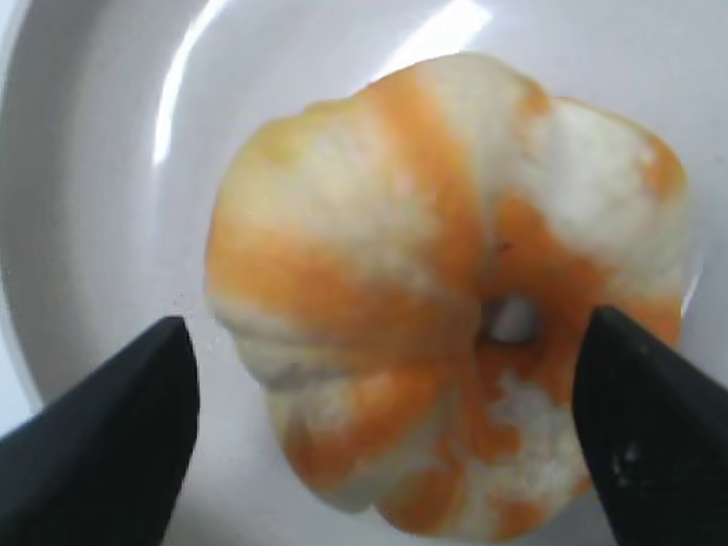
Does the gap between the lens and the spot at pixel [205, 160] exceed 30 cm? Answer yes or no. no
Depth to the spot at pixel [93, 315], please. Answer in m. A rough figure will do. about 0.18 m
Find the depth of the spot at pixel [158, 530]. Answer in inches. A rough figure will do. about 4 in
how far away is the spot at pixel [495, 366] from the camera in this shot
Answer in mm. about 132 mm
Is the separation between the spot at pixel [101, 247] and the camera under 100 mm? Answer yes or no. no
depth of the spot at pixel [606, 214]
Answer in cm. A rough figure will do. about 12 cm
